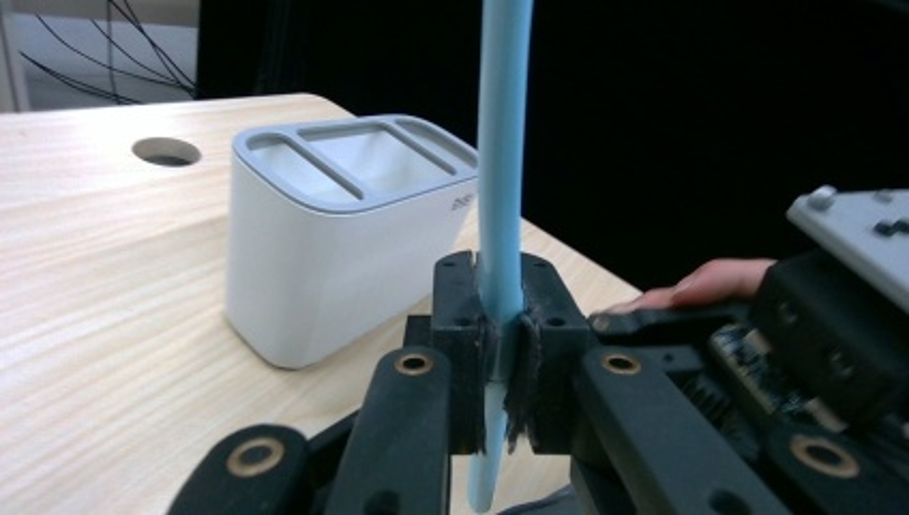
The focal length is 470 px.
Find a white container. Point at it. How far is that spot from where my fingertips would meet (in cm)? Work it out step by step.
Where the fingertips would meet: pixel (494, 288), depth: about 11.4 cm
White container: pixel (354, 187), depth: about 22.1 cm
Forward = object depth - fingertip depth = 22.1 - 11.4 = 10.7 cm
Right of the fingertips: about -5.7 cm
Down from the fingertips: about -4.1 cm
Total distance = sqrt(forward^2 + right^2 + down^2) = sqrt(10.7^2 + (-5.7)^2 + (-4.1)^2) = 12.8 cm
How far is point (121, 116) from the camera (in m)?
0.404
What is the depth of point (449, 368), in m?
0.071
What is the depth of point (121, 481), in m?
0.192
